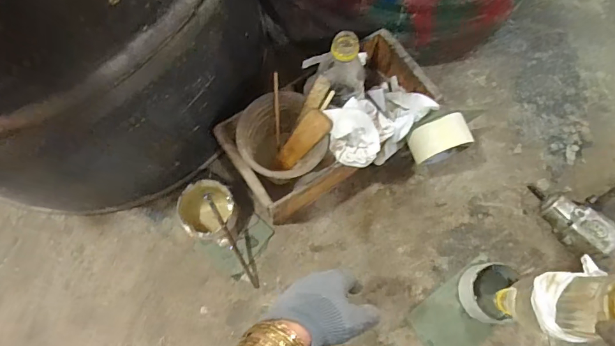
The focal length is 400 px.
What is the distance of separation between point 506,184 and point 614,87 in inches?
11.76

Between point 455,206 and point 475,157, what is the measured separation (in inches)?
3.74

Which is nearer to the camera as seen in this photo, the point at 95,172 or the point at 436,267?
the point at 95,172

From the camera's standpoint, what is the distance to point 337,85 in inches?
19.17

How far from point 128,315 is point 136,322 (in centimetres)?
1.6

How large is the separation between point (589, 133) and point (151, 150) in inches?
28.48

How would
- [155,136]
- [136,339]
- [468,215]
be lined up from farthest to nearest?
[468,215], [136,339], [155,136]

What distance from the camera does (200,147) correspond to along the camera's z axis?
594 millimetres

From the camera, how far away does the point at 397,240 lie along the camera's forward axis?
620 millimetres

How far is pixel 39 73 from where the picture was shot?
1.002 ft

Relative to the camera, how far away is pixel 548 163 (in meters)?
0.671

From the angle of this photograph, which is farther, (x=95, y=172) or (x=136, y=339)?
(x=136, y=339)

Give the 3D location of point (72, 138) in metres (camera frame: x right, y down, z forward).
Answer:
(-0.238, -0.035, 0.402)

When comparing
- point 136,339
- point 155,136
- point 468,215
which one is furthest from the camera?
point 468,215

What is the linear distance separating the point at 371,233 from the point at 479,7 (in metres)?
0.377

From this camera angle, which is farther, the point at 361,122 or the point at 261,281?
the point at 261,281

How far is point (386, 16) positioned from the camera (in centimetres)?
59.0

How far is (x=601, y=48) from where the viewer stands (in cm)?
74.9

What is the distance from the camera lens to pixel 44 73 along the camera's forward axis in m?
0.308

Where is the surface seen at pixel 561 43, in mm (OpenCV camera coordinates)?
(483, -247, 752)

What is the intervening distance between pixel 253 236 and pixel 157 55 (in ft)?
1.050

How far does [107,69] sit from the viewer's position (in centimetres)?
34.4

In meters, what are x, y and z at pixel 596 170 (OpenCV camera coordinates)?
(0.486, -0.004, 0.665)
